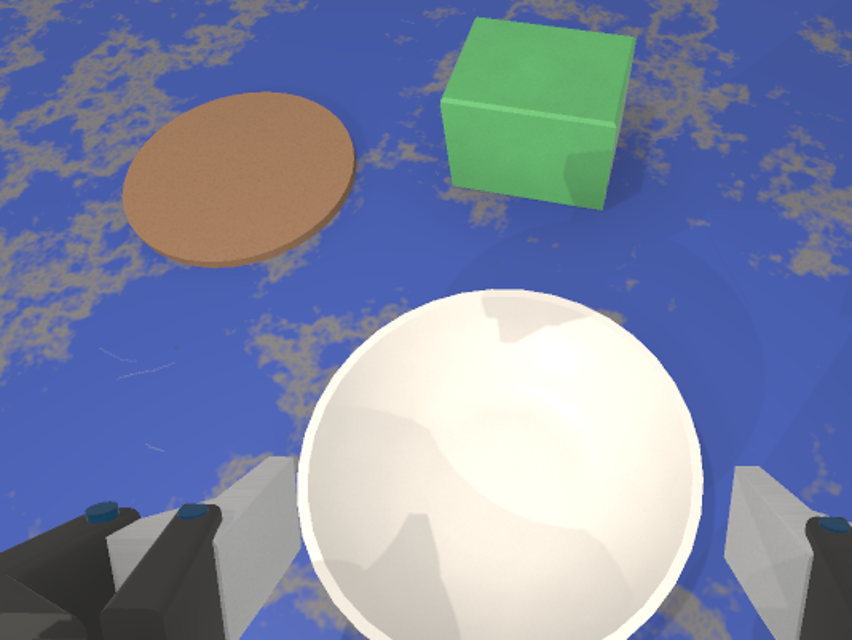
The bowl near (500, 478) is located 2.5 inches from the end effector's fingertips.
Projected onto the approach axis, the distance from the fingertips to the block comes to 4.4 inches.
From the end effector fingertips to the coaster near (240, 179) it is 8.1 inches.
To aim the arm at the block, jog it 0.3 inches to the right and 3.9 inches up.
